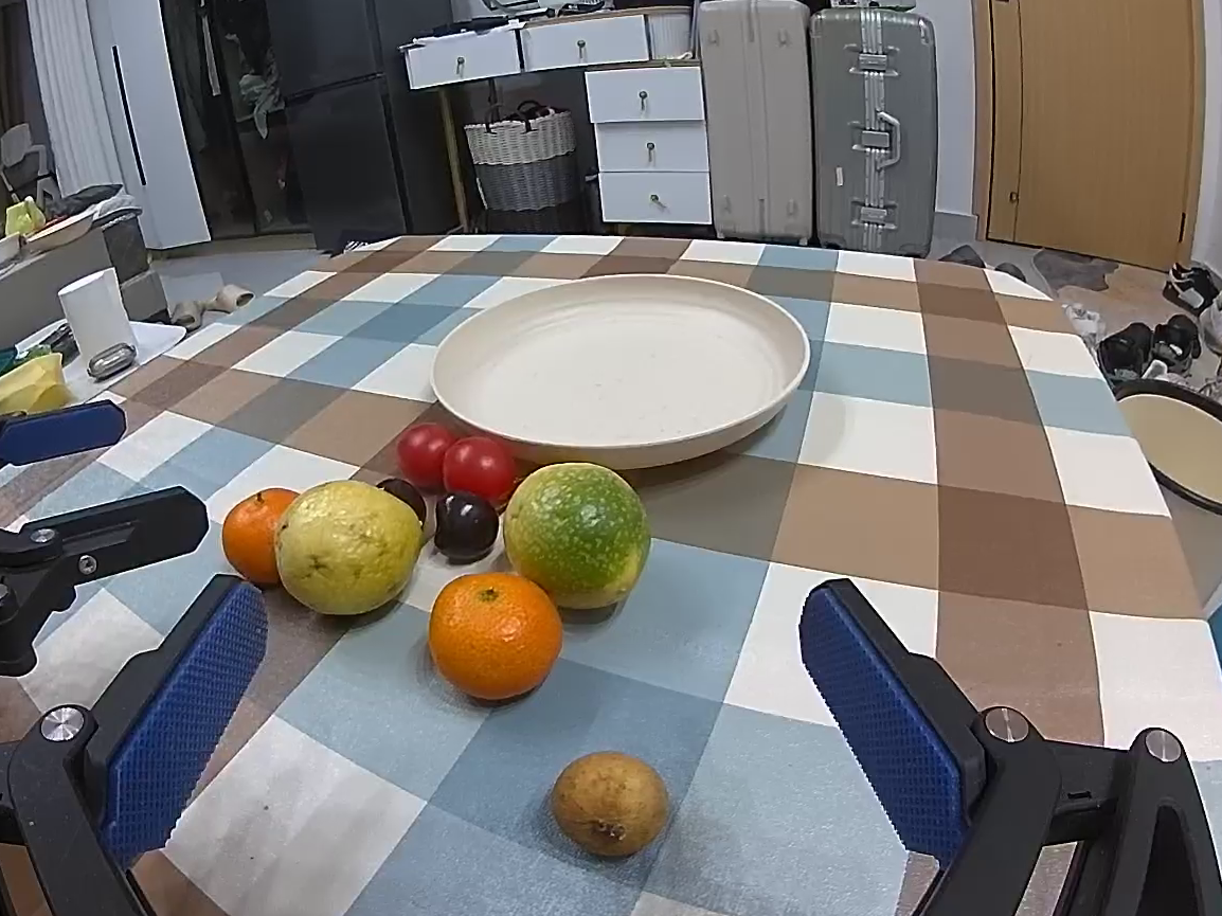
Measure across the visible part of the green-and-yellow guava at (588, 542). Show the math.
Physical size ≈ 4.9 cm
Opposite edges: (521, 483), (635, 583)
Apparent size = sqrt((635 - 521)^2 + (583 - 483)^2) = 152 px
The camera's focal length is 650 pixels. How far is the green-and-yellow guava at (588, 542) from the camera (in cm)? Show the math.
Depth = focal length * physical size / apparent size = 650 * 4.9 / 152 = 21.0 cm
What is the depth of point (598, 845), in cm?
13.0
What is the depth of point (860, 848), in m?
0.125
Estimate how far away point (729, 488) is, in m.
0.264
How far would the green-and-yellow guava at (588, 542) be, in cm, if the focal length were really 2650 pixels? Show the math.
Depth = focal length * physical size / apparent size = 2650 * 4.9 / 152 = 85.4 cm
